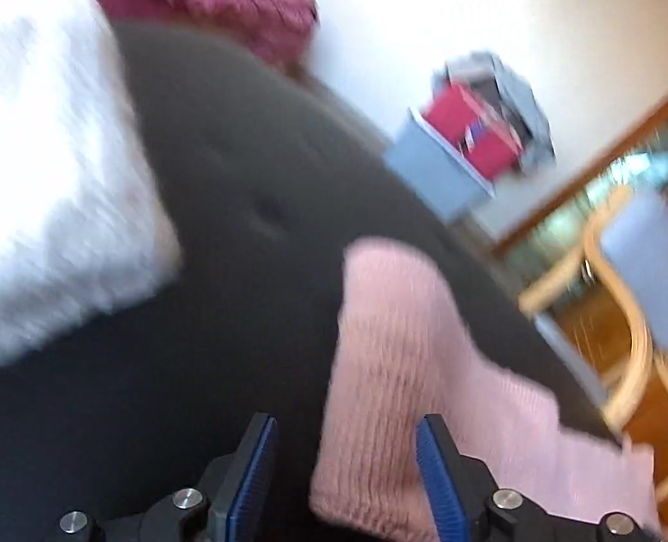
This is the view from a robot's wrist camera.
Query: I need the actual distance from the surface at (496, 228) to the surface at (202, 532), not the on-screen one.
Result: 8.3 ft
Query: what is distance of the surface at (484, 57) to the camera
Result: 6.2 ft
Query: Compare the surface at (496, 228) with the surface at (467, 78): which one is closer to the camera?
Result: the surface at (467, 78)
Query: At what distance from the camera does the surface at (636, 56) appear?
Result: 5.2 ft
